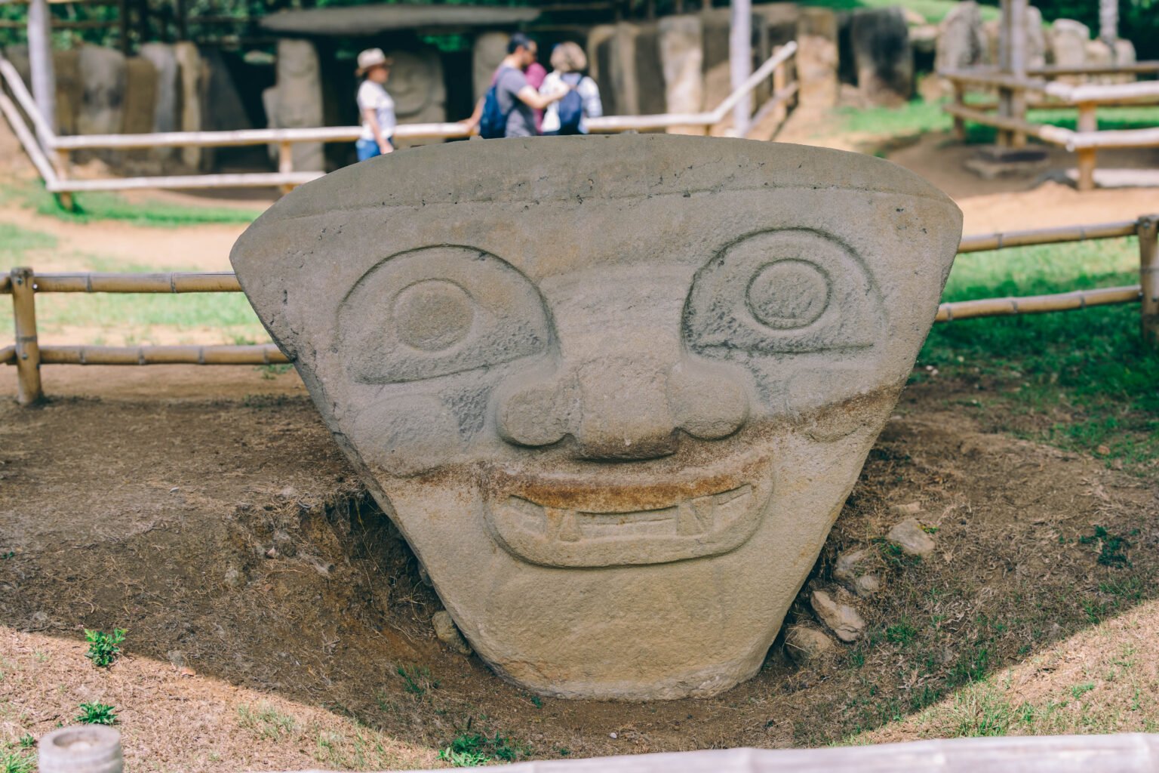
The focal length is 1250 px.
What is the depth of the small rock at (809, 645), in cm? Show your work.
Opposite edges: (784, 644), (834, 644)
Real span ≈ 17.2 cm
Span in the image = 834 − 784 = 50 px
Distance = focal length × real span ÷ span in the image = 1250 × 17.2 ÷ 50 = 430.0 cm
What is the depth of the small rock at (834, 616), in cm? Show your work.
Opposite edges: (812, 591), (861, 637)
Real span ≈ 23.0 cm
Span in the image = √((861 − 812)² + (637 − 591)²) = 67 px
Distance = focal length × real span ÷ span in the image = 1250 × 23.0 ÷ 67 = 429.1 cm
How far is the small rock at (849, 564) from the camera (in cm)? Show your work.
Opposite edges: (858, 550), (840, 581)
Real span ≈ 12.7 cm
Span in the image = √((858 − 840)² + (581 − 550)²) = 36 px
Distance = focal length × real span ÷ span in the image = 1250 × 12.7 ÷ 36 = 441.0 cm
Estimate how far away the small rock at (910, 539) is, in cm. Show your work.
Opposite edges: (895, 525), (931, 551)
Real span ≈ 15.9 cm
Span in the image = √((931 − 895)² + (551 − 525)²) = 44 px
Distance = focal length × real span ÷ span in the image = 1250 × 15.9 ÷ 44 = 451.7 cm
